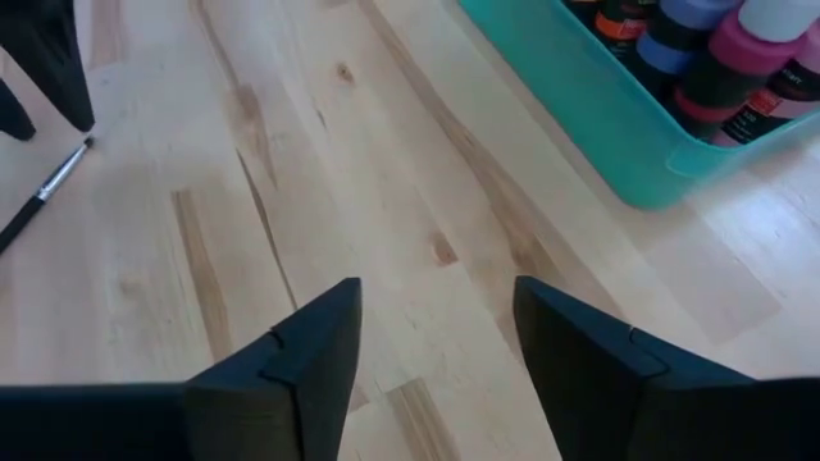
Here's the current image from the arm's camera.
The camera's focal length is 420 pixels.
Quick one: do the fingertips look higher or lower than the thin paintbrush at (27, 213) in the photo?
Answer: lower
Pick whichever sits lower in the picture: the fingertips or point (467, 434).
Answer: point (467, 434)
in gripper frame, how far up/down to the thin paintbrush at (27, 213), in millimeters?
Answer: down 20
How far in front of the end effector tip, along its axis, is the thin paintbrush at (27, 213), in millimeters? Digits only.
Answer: 127
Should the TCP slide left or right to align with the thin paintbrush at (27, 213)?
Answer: left
